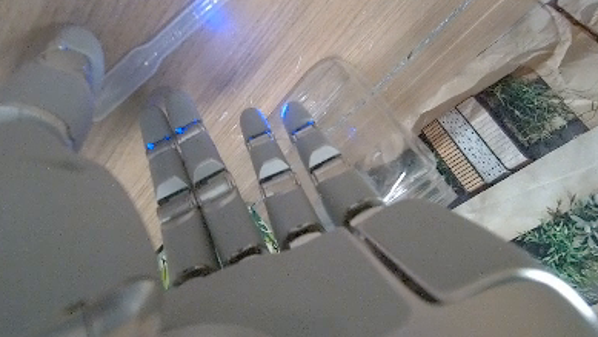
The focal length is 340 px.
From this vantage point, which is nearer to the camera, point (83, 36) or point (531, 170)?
point (83, 36)

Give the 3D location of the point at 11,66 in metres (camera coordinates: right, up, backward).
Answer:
(-0.104, 0.034, -0.109)

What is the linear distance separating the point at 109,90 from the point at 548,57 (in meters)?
0.627

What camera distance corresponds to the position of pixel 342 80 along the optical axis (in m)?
0.293

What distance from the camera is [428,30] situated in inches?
14.33

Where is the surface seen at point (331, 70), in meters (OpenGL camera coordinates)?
(0.023, 0.071, -0.278)

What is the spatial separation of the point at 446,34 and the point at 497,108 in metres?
0.230

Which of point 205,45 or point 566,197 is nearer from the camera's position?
point 205,45

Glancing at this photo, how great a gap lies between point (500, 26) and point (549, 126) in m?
0.151

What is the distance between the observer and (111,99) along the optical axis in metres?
0.149

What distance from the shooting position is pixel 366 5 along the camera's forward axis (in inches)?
9.69

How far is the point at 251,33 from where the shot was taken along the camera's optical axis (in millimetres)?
185

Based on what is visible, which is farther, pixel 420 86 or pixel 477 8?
pixel 420 86

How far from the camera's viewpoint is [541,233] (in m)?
0.569

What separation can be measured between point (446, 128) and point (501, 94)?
3.37 inches

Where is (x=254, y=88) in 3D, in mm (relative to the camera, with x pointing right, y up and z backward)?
(-32, 50, -232)

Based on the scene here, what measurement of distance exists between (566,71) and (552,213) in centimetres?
18.6

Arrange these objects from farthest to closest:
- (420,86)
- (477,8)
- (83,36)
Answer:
(420,86) > (477,8) > (83,36)

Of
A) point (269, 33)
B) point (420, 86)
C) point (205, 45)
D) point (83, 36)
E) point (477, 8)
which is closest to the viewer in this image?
point (83, 36)

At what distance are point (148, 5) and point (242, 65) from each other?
7.7cm

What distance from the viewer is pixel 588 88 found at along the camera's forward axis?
550mm

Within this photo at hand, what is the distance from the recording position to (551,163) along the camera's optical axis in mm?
566

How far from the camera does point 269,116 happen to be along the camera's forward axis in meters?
0.279
